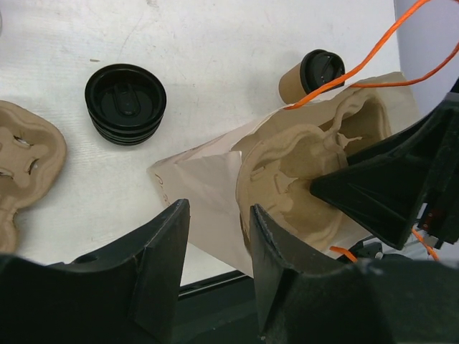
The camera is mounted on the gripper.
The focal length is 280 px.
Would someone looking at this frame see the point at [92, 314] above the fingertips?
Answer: No.
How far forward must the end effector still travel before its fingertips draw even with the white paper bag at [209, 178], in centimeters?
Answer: Approximately 5.2 cm.
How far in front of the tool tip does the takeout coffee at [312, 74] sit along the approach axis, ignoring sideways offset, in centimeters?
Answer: Close to 31.9 cm.
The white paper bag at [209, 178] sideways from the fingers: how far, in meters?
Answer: Estimate: 0.010 m to the left.
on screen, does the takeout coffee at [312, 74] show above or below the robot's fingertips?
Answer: In the picture, the takeout coffee at [312, 74] is above the robot's fingertips.
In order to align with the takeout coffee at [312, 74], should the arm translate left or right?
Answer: I'd say right.
